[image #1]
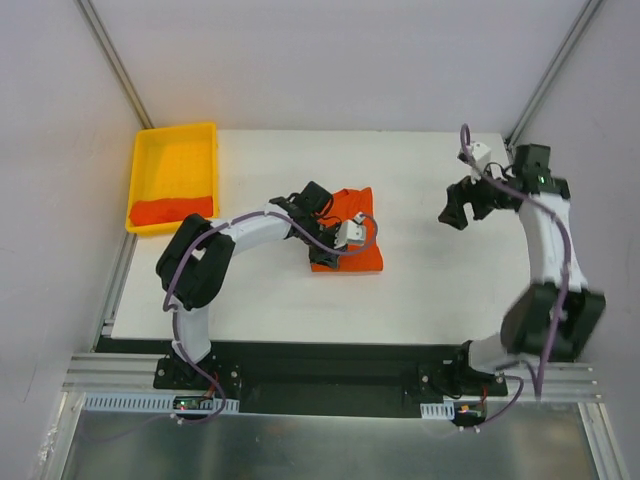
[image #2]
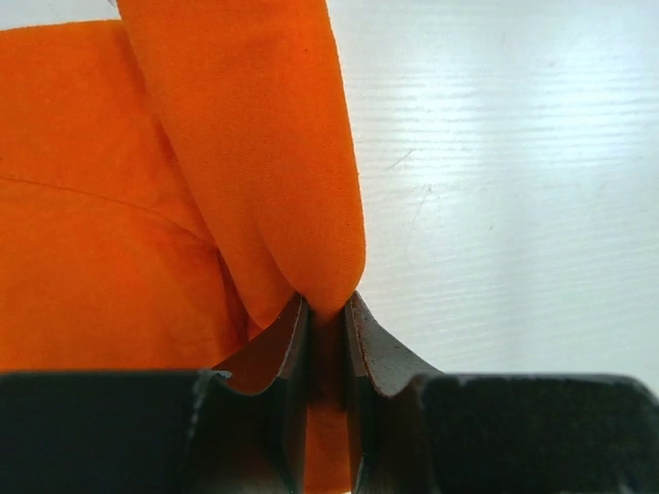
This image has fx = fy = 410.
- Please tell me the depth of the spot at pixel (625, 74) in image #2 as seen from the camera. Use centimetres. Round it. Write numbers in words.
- Eighteen centimetres
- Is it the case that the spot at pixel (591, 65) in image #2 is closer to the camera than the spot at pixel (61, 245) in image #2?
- No
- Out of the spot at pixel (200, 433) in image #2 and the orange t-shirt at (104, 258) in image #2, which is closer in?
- The spot at pixel (200, 433) in image #2
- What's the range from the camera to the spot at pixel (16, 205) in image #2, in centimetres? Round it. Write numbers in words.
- Fifteen centimetres
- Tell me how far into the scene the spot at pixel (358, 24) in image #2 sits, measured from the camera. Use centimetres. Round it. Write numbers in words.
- Seventeen centimetres
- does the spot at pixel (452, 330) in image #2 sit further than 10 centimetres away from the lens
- Yes
